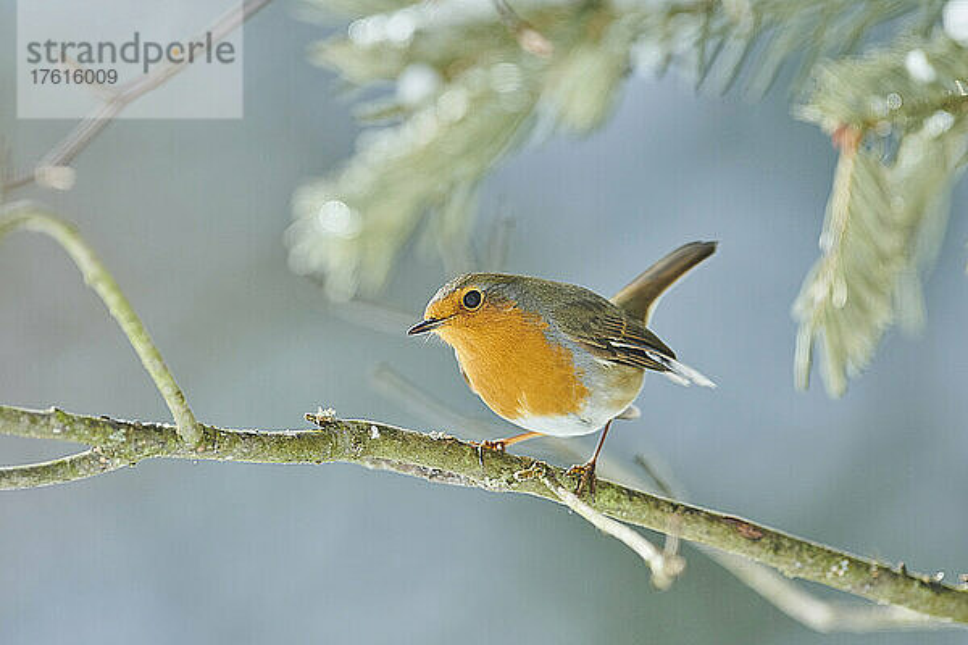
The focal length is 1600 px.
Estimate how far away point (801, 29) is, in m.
0.553
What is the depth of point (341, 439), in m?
0.452
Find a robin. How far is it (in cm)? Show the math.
Position in the image: (560, 349)
Edges: (408, 332), (705, 378)
Size in pixels = sqrt((705 - 408)**2 + (378 - 332)**2) = 301 px
True size ~ 11.0 cm
Depth = focal length * true size / size in pixels = 1600 * 11.0 / 301 = 58.5 cm
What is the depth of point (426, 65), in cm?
62.2
